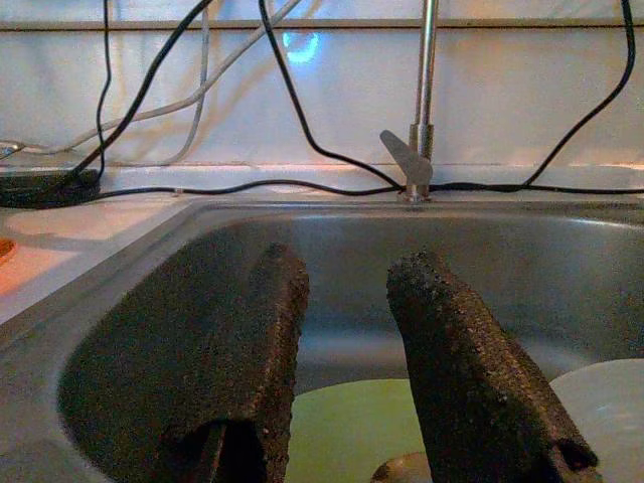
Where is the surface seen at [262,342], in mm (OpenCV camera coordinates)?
(-10, 17, 65)

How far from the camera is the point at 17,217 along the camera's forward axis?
1.389 ft

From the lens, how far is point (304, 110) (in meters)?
0.502

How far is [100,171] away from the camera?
19.90 inches

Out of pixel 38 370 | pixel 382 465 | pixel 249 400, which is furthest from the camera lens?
pixel 382 465

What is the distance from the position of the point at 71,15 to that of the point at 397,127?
403 millimetres

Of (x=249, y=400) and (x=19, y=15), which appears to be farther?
(x=19, y=15)

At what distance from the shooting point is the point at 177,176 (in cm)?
52.0

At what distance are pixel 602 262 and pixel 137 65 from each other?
0.575m

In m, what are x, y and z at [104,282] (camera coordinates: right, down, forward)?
(-0.142, 0.029, 0.261)

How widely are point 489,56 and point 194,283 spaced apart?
43.0 cm

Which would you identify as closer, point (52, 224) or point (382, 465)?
point (382, 465)

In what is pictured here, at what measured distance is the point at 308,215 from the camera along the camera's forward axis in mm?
449

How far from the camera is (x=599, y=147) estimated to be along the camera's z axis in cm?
51.8

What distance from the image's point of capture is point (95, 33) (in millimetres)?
475

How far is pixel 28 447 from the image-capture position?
0.425ft

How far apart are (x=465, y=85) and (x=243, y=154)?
0.295m

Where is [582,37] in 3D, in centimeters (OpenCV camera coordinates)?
(31.0, -23.8, 47.1)

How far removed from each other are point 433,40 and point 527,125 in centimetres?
17.8

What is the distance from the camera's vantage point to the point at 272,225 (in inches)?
17.32

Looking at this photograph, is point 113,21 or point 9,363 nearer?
point 9,363

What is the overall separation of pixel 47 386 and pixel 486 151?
52.0 centimetres

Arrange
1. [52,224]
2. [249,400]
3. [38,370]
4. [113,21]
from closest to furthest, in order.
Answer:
1. [249,400]
2. [38,370]
3. [52,224]
4. [113,21]
